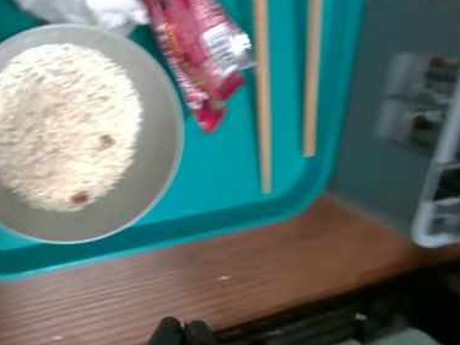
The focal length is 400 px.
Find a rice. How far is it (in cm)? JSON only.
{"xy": [61, 116], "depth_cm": 23.4}
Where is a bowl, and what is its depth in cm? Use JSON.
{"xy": [107, 216], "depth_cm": 24.6}
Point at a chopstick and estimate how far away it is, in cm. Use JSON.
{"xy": [260, 10], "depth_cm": 24.6}
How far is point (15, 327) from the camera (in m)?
0.301
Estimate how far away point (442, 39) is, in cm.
24.6
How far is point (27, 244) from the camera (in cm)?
27.6
